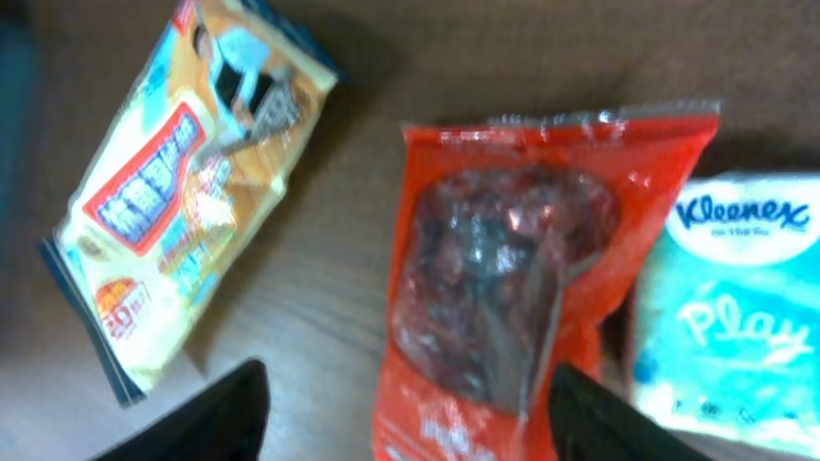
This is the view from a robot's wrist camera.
In the picture, is moving to the teal pack from the centre a move away from or towards the left edge?
away from
A person facing the same way as the camera: which side of the crinkly yellow snack packet seen at <174, 199> is the teal pack on for them, left or right?
right
Without any mirroring error, which side of the gripper does the crinkly yellow snack packet seen at <174, 199> show up on in the camera image, left or right?
left
If a gradient fades the image to black at its bottom edge, which of the crinkly yellow snack packet seen at <174, 199> or the teal pack would be dimmed more?
the teal pack
After mirroring the image left-to-right, which would appear higher, the crinkly yellow snack packet seen at <174, 199> or the teal pack?
the crinkly yellow snack packet
